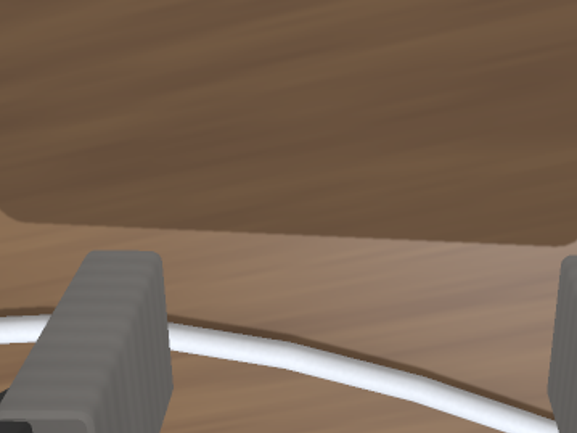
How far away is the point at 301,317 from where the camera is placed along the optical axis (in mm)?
149

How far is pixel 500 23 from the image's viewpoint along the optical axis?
0.126 m

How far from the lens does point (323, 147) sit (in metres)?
0.137

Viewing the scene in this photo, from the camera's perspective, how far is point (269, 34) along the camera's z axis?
0.131 m

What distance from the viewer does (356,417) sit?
155mm
